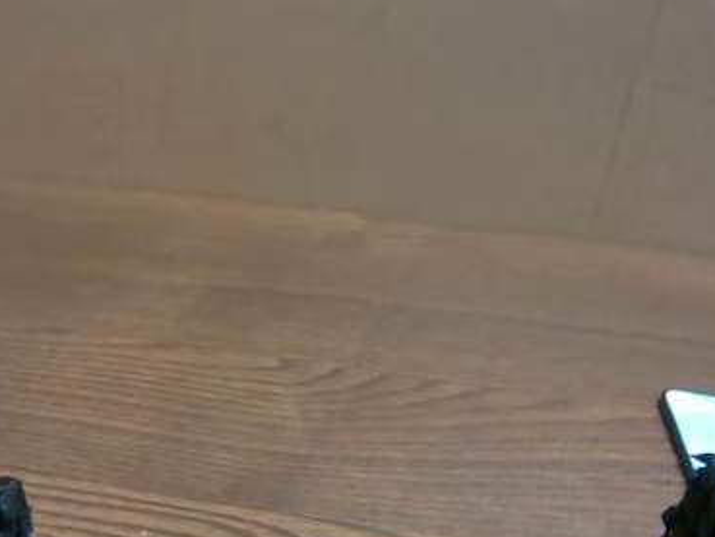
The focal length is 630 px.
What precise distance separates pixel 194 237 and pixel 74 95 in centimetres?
20.6

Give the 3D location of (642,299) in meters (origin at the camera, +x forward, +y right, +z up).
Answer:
(0.516, 0.230, -0.025)

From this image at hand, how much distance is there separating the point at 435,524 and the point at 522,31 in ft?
1.38

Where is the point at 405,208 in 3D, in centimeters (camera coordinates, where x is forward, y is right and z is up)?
(62.7, 4.7, 5.9)

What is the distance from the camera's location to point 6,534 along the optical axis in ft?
0.28

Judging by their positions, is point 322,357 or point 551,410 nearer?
point 551,410

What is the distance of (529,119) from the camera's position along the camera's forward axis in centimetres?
57.7

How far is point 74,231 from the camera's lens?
0.55 m

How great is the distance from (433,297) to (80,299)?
26.4cm

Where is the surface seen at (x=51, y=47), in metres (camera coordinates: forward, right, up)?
(0.599, -0.294, 0.212)

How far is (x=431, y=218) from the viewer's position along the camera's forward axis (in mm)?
628

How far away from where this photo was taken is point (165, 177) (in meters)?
0.64

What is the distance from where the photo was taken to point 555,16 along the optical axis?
0.54m

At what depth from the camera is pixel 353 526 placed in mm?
295

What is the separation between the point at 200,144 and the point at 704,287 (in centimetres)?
47.9

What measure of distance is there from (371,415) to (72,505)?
0.540ft

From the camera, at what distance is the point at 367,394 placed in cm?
38.3

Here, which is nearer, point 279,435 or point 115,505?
point 115,505

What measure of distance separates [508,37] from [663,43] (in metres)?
0.13

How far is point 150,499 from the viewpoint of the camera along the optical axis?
0.981 ft

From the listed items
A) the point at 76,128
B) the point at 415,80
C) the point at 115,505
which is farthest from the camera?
the point at 76,128

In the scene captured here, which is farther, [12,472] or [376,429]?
[376,429]

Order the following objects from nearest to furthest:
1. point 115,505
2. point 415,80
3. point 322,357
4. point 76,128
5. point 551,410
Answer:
point 115,505 → point 551,410 → point 322,357 → point 415,80 → point 76,128
